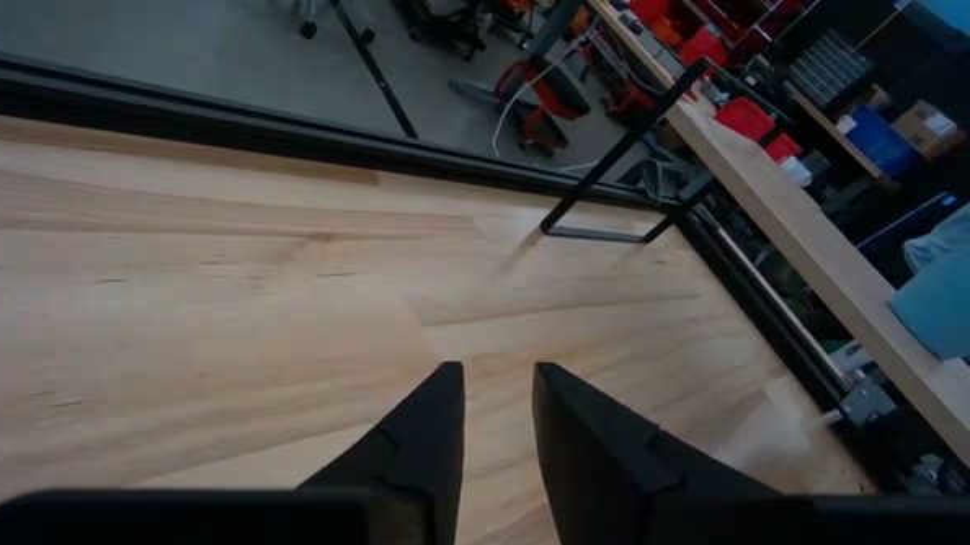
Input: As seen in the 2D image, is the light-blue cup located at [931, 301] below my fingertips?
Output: no
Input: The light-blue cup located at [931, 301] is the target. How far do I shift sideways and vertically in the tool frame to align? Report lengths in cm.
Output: 31.2 cm to the right, 6.6 cm down
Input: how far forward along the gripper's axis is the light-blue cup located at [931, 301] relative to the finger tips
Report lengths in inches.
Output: 9.3 in
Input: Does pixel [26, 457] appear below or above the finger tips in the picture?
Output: below
